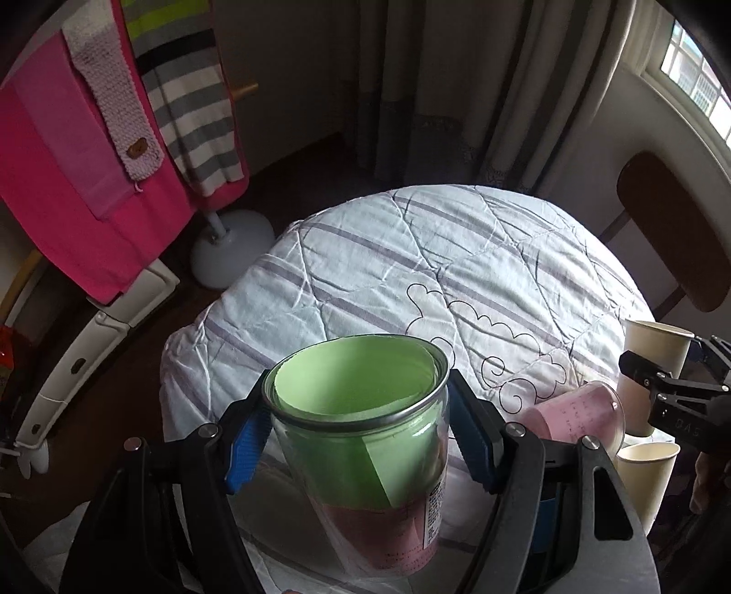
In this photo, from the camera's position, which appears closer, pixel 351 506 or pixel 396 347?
pixel 351 506

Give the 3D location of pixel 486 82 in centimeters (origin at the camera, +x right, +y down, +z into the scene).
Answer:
(31.3, -54.0, 47.8)

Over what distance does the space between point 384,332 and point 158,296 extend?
3.211 feet

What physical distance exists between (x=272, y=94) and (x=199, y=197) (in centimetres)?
52.3

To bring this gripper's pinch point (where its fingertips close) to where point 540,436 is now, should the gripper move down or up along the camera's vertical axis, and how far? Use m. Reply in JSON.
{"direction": "down", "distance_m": 0.049}

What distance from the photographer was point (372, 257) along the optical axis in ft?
0.74

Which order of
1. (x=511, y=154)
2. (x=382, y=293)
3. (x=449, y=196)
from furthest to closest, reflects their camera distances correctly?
(x=511, y=154) > (x=449, y=196) > (x=382, y=293)

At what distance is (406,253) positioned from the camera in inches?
9.01

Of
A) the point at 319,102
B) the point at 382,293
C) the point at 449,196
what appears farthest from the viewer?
the point at 319,102

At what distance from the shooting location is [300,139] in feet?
3.67

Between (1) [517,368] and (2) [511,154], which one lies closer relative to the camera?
(1) [517,368]

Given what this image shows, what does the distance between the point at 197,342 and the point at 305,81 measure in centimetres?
113.0

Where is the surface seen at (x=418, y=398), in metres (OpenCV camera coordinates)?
(0.018, 0.030, 0.083)

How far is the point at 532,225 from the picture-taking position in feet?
0.80

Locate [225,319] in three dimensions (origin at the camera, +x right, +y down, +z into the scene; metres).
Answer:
(-0.106, 0.014, 0.204)

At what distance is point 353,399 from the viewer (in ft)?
0.36

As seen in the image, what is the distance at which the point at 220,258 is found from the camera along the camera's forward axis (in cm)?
96.2

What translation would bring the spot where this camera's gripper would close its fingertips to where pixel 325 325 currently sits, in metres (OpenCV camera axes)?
(-0.024, -0.018, 0.071)

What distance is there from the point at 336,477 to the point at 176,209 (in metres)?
0.85

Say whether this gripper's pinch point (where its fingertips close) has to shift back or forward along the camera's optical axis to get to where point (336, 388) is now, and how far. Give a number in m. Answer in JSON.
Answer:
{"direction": "back", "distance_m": 0.020}

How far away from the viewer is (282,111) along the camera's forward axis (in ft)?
3.05

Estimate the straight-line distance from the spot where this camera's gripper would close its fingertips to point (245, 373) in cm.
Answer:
10.0

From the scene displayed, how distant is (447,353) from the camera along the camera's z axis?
194mm

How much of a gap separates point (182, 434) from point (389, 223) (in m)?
0.25

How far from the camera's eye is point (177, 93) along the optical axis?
16.38 inches

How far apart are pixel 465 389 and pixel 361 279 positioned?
138mm

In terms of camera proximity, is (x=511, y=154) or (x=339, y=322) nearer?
(x=339, y=322)
